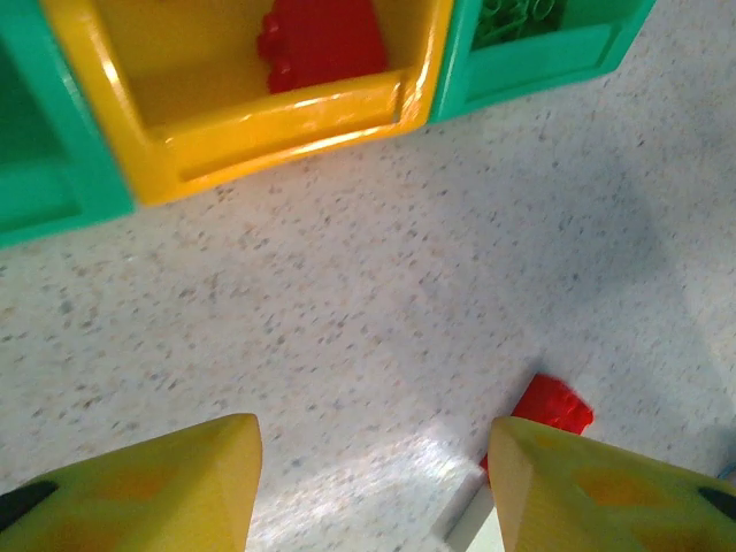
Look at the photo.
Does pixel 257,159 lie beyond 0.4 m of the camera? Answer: no
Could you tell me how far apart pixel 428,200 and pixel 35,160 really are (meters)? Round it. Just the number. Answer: 0.16
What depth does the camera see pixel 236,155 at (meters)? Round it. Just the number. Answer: 0.16
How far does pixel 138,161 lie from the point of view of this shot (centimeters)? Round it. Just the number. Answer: 14
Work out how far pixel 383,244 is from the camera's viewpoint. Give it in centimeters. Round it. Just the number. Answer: 22
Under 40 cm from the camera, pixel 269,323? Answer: yes
